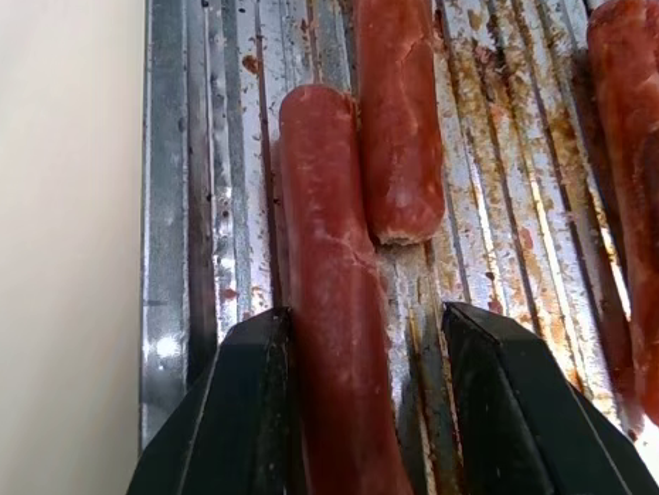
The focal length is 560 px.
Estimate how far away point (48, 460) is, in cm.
10.2
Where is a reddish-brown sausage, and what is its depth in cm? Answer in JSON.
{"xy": [393, 3], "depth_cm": 11.3}
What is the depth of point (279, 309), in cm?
9.5
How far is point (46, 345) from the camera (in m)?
0.11
